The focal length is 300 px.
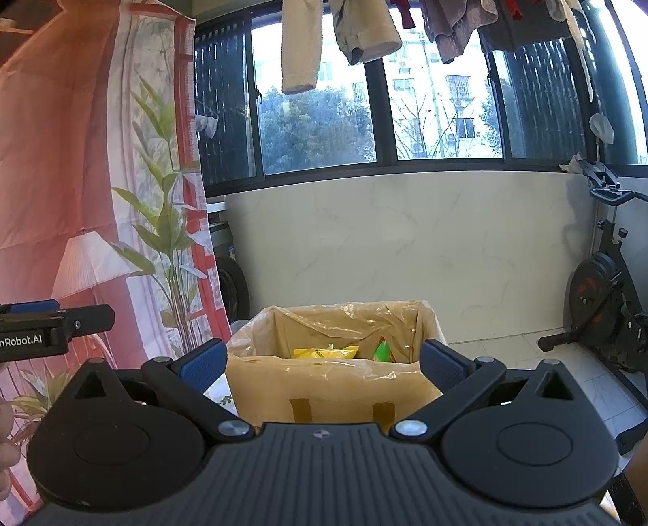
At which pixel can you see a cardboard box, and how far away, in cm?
(332, 384), 35.3 cm

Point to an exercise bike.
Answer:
(608,299)

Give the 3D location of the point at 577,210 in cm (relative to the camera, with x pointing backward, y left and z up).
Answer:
(-128.5, -149.2, 34.6)

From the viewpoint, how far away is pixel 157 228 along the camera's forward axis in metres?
0.746

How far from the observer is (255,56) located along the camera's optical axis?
1.516 metres

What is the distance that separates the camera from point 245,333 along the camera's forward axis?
18.36 inches

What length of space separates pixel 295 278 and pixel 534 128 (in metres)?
1.732

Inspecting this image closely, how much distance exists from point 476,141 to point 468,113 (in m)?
0.175

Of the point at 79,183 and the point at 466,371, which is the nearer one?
the point at 466,371

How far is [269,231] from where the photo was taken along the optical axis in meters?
1.617

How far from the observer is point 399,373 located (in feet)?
1.083

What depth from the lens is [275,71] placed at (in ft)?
5.009

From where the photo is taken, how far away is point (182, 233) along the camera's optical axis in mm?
842

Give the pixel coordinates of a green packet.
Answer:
[383,351]

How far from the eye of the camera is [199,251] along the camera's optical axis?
92.1 cm

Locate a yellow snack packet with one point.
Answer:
(326, 353)

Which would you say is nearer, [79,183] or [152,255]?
[79,183]

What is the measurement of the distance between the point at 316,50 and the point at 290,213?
2.757 ft

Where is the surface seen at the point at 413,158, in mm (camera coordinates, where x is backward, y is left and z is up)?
(-1545, -504, 611)

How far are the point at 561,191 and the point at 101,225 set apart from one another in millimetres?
2036

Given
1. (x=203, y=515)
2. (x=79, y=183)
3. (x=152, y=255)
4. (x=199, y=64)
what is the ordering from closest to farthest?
(x=203, y=515) < (x=79, y=183) < (x=152, y=255) < (x=199, y=64)
